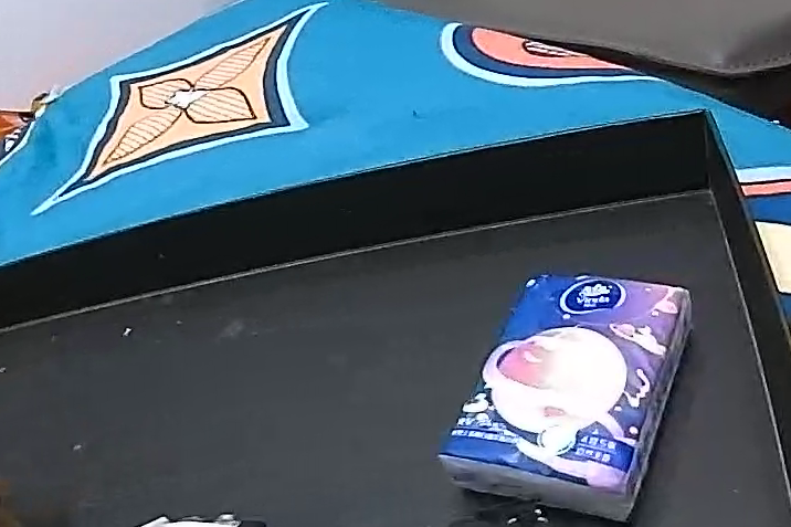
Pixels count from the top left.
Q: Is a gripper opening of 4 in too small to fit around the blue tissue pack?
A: no
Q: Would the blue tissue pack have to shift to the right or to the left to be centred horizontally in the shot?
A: left
